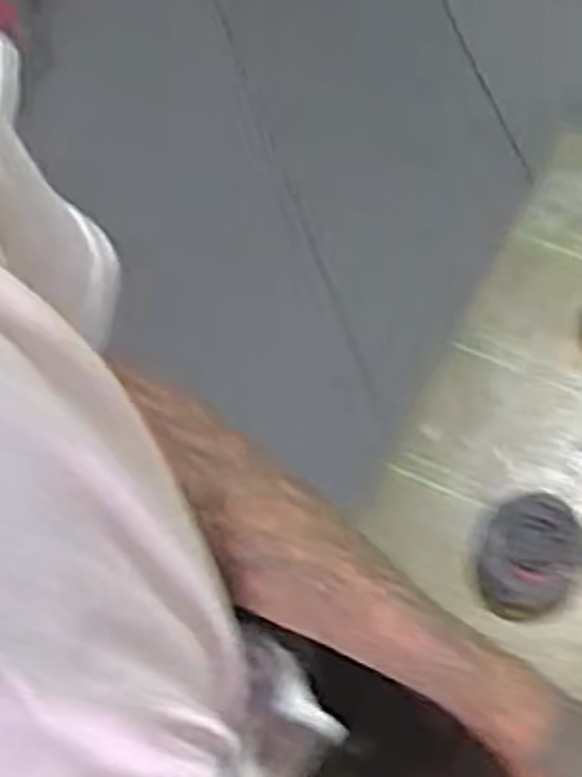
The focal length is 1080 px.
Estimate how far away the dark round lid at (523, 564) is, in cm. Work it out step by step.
Edge pixels: (529, 492), (529, 621)
Physical size ≈ 8.0 cm
Size in pixels = 621 - 492 = 129 px
Depth = focal length * physical size / size in pixels = 1080 * 8.0 / 129 = 67.0 cm
